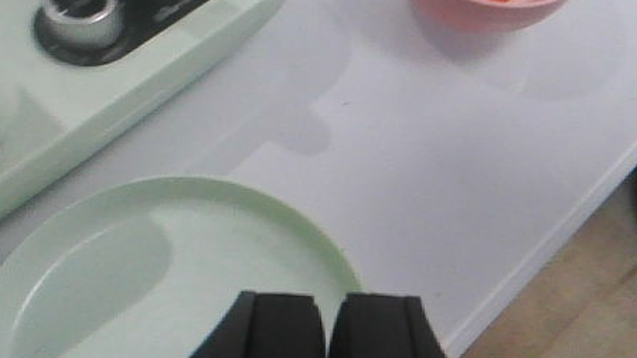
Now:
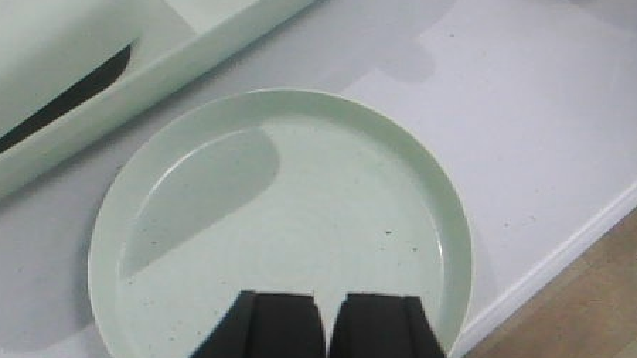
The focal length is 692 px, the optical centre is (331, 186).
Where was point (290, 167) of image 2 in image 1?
[180, 258]
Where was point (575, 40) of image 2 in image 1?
[465, 102]
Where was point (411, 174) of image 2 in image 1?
[306, 257]
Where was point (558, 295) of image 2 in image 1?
hidden
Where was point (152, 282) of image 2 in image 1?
out of view
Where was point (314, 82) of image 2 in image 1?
[204, 161]
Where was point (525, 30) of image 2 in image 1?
[417, 94]
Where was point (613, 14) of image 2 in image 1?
[501, 74]
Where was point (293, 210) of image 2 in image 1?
[185, 305]
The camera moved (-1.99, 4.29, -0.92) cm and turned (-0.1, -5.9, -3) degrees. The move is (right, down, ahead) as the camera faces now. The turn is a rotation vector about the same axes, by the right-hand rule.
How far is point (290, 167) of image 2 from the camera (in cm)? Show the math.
Same point in image 1: (180, 258)
Lens distortion: small
Corrected for the turn = (180, 258) rotated by (0.1, 5.9, 3) degrees = (250, 250)
Parallax in y = 250 - 167 = 83 px
Pixels from centre = 250 - 186 = 64 px
Depth = (focal length * move down - pixels from centre * move ahead) / parallax = (692 * 4.29 - 64 * (-0.92)) / 83 = (2968.68 - (-58.88)) / 83 = 3027.56 / 83 = 36.5 cm
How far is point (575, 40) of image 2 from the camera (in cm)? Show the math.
Same point in image 1: (465, 102)
Lens distortion: small
Corrected for the turn = (465, 102) rotated by (0.1, 5.9, 3) degrees = (545, 108)
Parallax in y = 108 - 40 = 68 px
Pixels from centre = 108 - 186 = -78 px
Depth = (focal length * move down - pixels from centre * move ahead) / parallax = (692 * 4.29 - (-78) * (-0.92)) / 68 = (2968.68 - 71.76) / 68 = 2896.92 / 68 = 42.6 cm
